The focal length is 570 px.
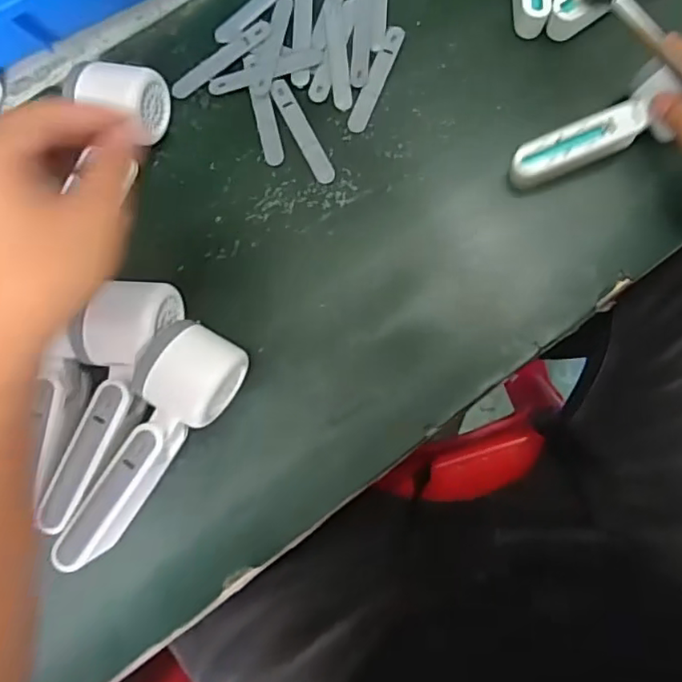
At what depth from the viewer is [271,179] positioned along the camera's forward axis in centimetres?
46.4

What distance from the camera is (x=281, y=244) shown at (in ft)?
1.520

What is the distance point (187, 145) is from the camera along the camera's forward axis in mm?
479

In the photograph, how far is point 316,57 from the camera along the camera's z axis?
45.1 centimetres

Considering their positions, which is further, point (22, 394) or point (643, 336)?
point (643, 336)

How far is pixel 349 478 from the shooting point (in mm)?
449

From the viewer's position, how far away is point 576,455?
0.511 metres

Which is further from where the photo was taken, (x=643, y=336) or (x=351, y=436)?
(x=643, y=336)

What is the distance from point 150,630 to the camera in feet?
1.548

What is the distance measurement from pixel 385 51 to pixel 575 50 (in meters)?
0.157

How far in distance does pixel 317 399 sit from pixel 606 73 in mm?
340

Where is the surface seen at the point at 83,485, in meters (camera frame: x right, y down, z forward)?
(-0.164, 0.088, 0.444)

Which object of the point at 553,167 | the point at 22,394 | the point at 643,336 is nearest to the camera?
the point at 22,394

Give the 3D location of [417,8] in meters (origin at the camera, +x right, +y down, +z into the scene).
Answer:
(0.062, -0.280, 0.438)

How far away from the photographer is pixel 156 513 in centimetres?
47.3

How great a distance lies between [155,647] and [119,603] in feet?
0.133

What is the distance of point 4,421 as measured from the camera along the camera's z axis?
0.319 meters

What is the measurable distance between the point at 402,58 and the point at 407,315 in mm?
211

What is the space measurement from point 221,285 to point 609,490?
350 mm

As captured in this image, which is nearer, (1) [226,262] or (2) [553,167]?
(2) [553,167]

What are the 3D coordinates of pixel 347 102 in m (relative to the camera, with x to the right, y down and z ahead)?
(0.005, -0.196, 0.450)

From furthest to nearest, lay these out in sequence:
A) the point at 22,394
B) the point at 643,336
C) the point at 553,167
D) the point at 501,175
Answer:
1. the point at 643,336
2. the point at 501,175
3. the point at 553,167
4. the point at 22,394

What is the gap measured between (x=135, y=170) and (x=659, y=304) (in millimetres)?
470
